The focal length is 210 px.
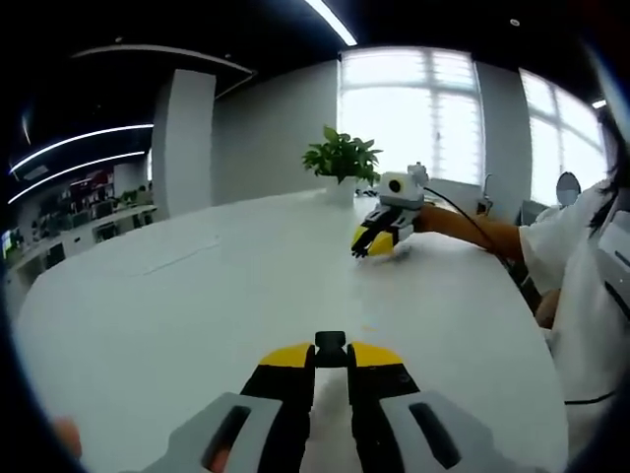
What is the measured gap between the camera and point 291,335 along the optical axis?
176 millimetres

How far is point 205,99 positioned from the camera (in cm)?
189.4

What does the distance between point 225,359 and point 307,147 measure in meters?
2.506

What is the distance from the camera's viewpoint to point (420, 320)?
189 mm

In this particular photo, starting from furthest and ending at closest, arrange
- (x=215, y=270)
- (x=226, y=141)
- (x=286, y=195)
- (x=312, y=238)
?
1. (x=226, y=141)
2. (x=286, y=195)
3. (x=312, y=238)
4. (x=215, y=270)

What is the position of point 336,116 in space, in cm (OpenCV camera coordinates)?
(13.4, -150.0, 204.2)

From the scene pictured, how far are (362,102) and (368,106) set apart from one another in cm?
8.9

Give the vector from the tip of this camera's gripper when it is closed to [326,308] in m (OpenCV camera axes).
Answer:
(0.005, 0.014, 0.090)

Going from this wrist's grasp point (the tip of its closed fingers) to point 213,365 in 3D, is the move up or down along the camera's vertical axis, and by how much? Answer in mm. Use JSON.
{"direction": "down", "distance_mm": 44}

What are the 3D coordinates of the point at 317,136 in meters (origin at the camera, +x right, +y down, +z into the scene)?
(-0.081, -1.309, 2.199)

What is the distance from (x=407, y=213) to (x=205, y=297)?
0.337 meters

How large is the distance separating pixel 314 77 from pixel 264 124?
3.065ft

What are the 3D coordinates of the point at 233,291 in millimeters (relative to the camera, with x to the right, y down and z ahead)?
(-114, 54, 241)

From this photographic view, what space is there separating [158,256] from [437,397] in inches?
18.95

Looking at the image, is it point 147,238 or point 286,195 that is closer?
point 147,238

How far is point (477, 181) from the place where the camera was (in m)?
1.753

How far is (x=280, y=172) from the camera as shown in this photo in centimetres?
252.5

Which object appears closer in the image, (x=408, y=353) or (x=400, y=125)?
(x=408, y=353)

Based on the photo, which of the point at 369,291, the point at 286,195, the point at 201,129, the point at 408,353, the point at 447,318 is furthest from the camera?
the point at 201,129

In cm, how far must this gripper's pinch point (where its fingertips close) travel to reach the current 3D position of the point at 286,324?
7.7

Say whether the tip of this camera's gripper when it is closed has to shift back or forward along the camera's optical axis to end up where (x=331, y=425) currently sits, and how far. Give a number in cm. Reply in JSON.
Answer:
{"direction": "back", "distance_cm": 2.9}

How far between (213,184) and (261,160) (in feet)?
3.689

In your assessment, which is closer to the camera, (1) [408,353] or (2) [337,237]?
(1) [408,353]

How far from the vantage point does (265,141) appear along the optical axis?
2.460 m

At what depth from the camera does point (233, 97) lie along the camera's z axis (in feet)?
7.920

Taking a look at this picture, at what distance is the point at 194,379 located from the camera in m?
0.114

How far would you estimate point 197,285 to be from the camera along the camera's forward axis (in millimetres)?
248
